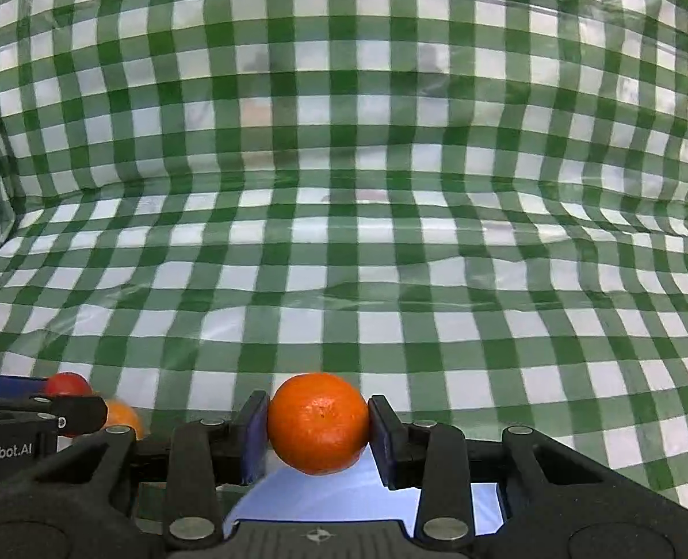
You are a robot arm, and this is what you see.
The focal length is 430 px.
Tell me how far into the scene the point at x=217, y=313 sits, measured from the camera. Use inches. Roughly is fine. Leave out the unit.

13

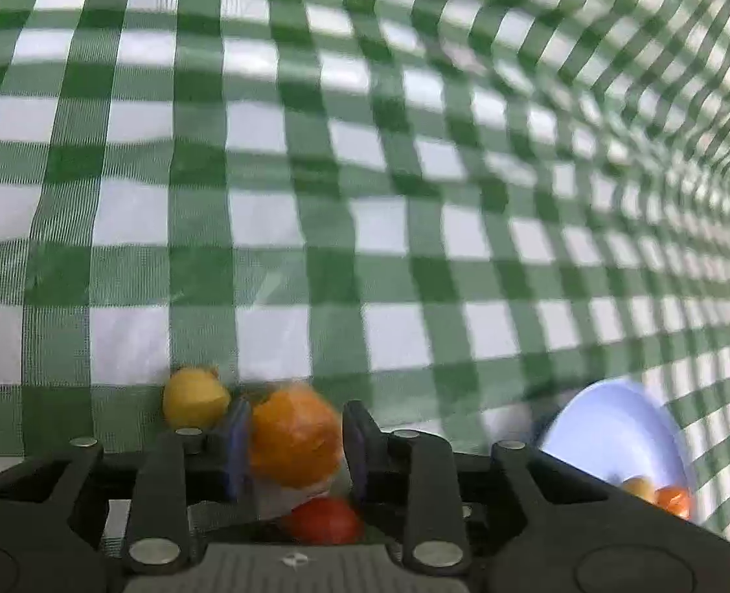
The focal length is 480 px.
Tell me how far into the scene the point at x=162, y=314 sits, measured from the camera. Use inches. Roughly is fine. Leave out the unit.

7

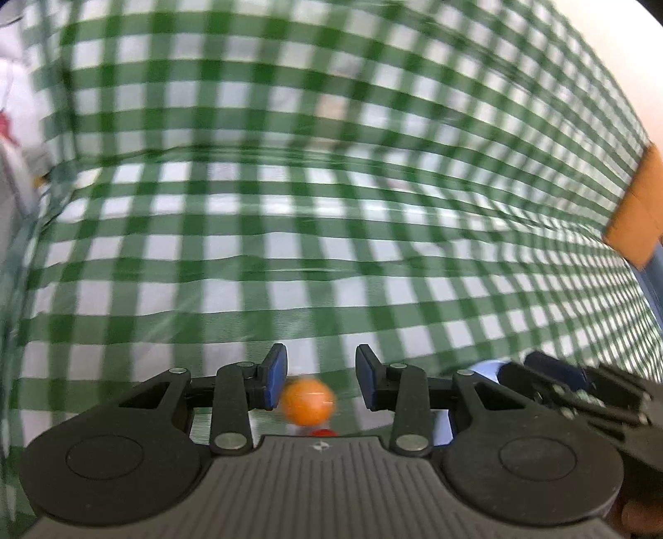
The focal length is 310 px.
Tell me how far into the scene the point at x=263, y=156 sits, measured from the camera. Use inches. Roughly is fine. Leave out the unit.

15

